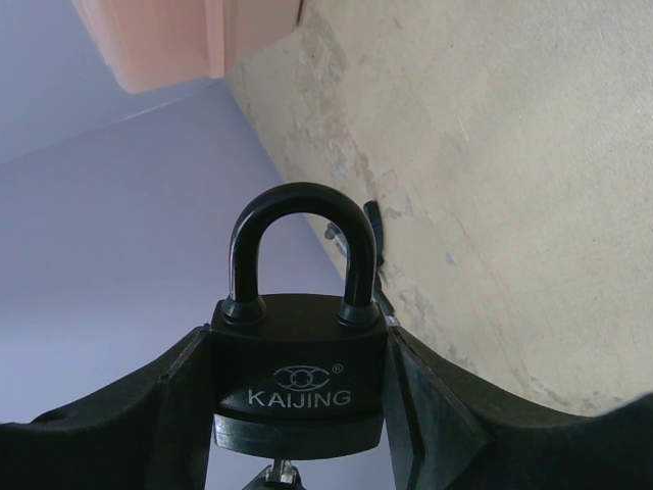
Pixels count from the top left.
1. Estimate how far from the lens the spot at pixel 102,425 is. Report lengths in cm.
I'd estimate 6.1 cm.
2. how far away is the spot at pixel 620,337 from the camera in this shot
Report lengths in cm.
Somewhere near 32.5 cm.
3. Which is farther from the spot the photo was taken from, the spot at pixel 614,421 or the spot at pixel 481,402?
That would be the spot at pixel 481,402.
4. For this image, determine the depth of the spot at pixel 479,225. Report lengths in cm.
About 40.3 cm.
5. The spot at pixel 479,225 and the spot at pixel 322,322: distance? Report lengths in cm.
Around 30.4 cm, point to point.
